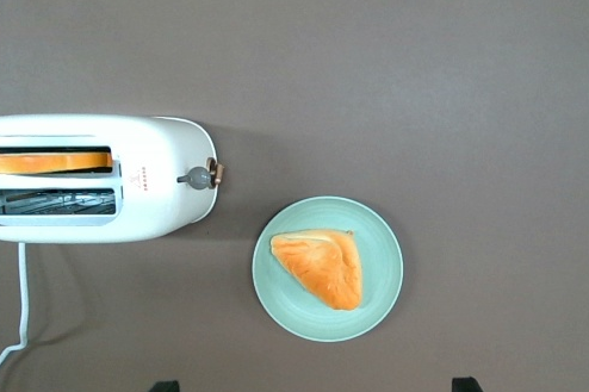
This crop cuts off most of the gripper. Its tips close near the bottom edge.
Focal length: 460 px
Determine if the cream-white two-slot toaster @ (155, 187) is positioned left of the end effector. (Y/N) Y
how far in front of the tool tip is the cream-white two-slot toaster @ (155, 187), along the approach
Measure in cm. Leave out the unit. 30.3
